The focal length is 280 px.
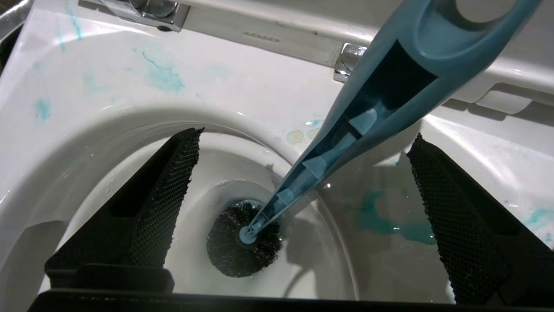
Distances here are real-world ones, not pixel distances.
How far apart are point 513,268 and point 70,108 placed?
0.263m

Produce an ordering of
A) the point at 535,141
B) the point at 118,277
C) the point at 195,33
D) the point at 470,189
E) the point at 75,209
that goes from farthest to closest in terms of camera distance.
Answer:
the point at 75,209, the point at 195,33, the point at 535,141, the point at 470,189, the point at 118,277

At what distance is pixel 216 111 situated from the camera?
188 millimetres

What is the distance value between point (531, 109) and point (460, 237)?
11.3 centimetres

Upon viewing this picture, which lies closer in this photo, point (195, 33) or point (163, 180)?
point (163, 180)

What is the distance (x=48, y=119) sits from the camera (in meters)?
0.208

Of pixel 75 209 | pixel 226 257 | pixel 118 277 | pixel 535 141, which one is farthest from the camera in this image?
pixel 226 257

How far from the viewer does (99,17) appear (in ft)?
0.694

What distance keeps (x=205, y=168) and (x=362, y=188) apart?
0.606ft

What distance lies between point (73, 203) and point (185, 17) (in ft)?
0.654

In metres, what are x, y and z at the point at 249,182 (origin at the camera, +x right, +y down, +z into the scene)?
(-0.033, 0.028, 0.309)

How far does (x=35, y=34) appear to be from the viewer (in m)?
0.222

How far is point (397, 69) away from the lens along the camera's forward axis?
0.238 feet

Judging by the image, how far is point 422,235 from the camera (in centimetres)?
15.4

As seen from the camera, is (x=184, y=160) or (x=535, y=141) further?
(x=535, y=141)

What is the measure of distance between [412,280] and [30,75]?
0.310 metres

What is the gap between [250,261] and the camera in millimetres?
314

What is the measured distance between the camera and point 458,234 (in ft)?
0.272

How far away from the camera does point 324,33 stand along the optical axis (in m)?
0.140

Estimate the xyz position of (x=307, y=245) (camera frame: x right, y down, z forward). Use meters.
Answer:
(0.029, 0.089, 0.281)

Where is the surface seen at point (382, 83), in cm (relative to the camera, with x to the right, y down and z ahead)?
(2.9, -2.1, 7.8)

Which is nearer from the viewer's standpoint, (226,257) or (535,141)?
(535,141)

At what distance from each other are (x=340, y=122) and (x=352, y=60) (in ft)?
0.246
